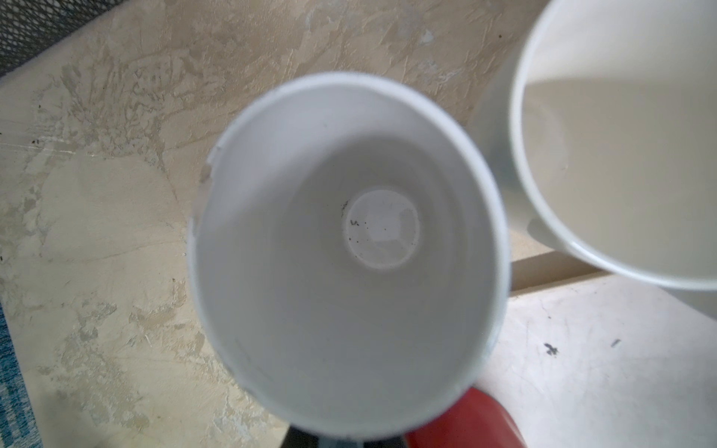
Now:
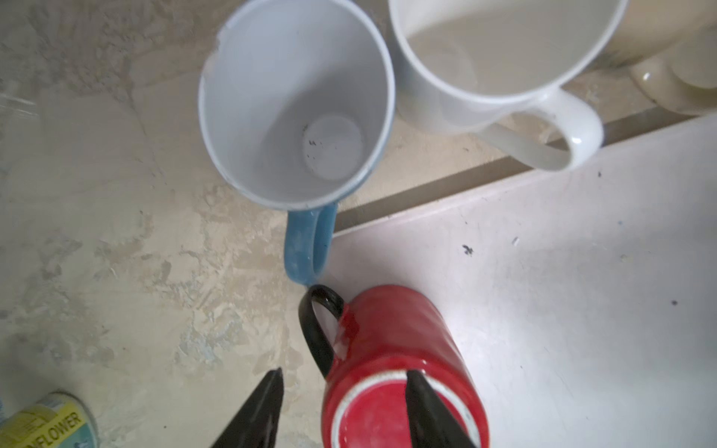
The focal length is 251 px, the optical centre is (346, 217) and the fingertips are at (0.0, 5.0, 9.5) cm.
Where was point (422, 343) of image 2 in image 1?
out of view
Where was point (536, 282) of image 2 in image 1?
[643, 395]
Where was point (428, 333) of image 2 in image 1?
out of view
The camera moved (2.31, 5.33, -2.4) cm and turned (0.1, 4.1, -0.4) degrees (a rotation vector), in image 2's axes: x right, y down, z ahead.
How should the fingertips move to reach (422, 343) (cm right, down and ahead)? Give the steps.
Match in image 1: out of view, so can't triangulate
Depth by eye: about 13.1 cm
Right of the camera: about 4.0 cm
Down from the camera: about 6.2 cm
Offset = (right, down, depth) - fingertips = (4.0, 6.2, 13.1) - (0.0, 5.0, 9.5) = (4.0, 1.2, 3.6) cm
Between the fingers? no
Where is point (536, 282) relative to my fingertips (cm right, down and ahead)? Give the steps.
Match in image 1: (643, 395)
Lens distortion: small
Without the rotation = (643, 395) rotated by (-0.1, -4.1, 0.4) degrees = (602, 384)
Shift in y = 384 - 282 = 102 px
Pixels from centre = 384 - 217 = 167 px
Depth = (focal length * move down - pixels from centre * move ahead) / shift = (251 * 5.33 - 167 * (-2.4)) / 102 = (1337.83 - (-400.8)) / 102 = 1738.63 / 102 = 17.0 cm
Right of the camera: about 12.9 cm
Down from the camera: about 4.1 cm
Offset = (right, down, depth) - fingertips = (12.9, 4.1, 17.0) - (0.0, 5.0, 9.5) = (12.9, -0.9, 7.5) cm
Between the fingers? no
